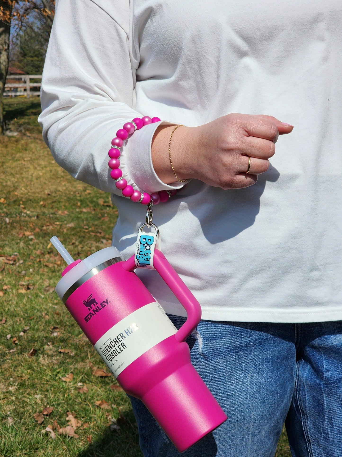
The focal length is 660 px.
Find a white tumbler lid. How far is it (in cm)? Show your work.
Position in the image: (86, 269)
Edge pixels: (55, 289), (116, 248)
Size in the image = sqrt((116 - 55)^2 + (289 - 248)^2) = 73 px
Actual size: about 9.4 cm
Depth = focal length * actual size / size in the image = 660 * 9.4 / 73 = 85.0 cm
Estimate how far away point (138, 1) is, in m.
0.864
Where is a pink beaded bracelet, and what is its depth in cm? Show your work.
Position in the image: (119, 172)
Edge pixels: (123, 125), (143, 204)
Size in the image = sqrt((143 - 123)^2 + (204 - 125)^2) = 81 px
Actual size: about 10.6 cm
Depth = focal length * actual size / size in the image = 660 * 10.6 / 81 = 86.4 cm
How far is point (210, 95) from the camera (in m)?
0.865
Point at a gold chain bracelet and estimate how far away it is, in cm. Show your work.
Position in the image: (170, 154)
Edge pixels: (174, 127), (177, 180)
Size in the image = sqrt((177 - 174)^2 + (180 - 127)^2) = 53 px
Actual size: about 7.0 cm
Depth = focal length * actual size / size in the image = 660 * 7.0 / 53 = 87.2 cm
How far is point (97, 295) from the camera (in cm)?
82.7
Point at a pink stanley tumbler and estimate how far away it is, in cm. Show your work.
Position in the image: (143, 339)
Edge pixels: (57, 238), (205, 434)
Size in the image = sqrt((205 - 57)^2 + (434 - 238)^2) = 246 px
Actual size: about 30.7 cm
Depth = focal length * actual size / size in the image = 660 * 30.7 / 246 = 82.4 cm
